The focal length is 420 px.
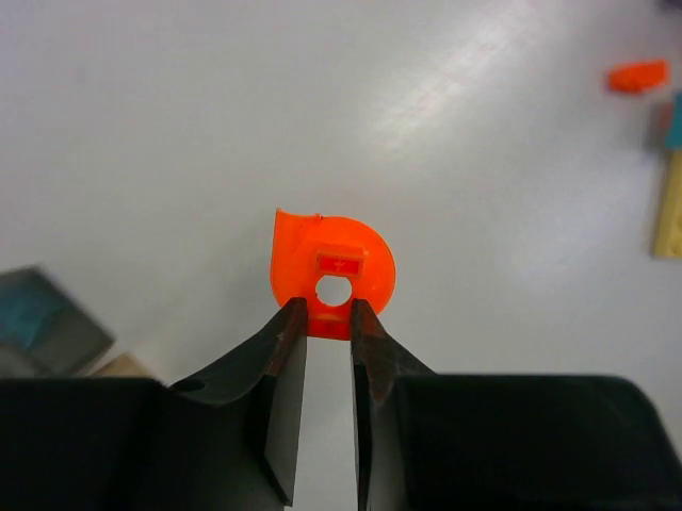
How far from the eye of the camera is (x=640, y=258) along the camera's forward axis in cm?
26.0

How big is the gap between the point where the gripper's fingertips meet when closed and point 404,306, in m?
0.128

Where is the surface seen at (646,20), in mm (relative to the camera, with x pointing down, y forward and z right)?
(-136, 233, 171)

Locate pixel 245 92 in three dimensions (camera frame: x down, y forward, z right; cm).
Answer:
(-10.0, 24.5, -5.8)

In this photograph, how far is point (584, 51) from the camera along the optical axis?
237 millimetres

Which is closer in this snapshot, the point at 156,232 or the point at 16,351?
the point at 16,351

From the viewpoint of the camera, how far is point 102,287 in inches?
10.65

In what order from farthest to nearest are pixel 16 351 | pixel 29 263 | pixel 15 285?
1. pixel 29 263
2. pixel 15 285
3. pixel 16 351

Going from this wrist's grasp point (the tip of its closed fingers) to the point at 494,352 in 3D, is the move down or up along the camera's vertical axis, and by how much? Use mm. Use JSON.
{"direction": "down", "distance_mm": 44}

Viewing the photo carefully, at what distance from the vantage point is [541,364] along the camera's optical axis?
0.902ft

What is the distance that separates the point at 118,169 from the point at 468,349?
250 millimetres

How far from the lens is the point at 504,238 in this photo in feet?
0.850

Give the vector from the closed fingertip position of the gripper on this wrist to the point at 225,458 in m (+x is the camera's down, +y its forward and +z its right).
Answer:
(0.010, -0.093, -0.010)

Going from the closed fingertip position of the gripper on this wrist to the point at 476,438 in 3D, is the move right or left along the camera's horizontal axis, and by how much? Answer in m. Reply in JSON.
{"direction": "right", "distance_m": 0.016}

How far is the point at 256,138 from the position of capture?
0.821 ft

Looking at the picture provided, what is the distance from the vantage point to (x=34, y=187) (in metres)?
0.259

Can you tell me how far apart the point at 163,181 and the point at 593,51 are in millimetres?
266

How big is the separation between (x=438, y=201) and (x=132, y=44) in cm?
20.4

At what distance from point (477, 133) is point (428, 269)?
0.087 metres

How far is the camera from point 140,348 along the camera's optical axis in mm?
279

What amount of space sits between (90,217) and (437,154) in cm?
22.1

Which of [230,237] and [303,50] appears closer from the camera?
[303,50]

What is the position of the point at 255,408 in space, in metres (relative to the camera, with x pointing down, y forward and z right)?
(0.022, 0.062, -0.013)

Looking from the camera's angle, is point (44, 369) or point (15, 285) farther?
point (15, 285)

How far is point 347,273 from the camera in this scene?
139mm

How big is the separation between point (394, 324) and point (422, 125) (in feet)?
0.410

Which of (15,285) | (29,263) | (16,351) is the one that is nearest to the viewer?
(16,351)
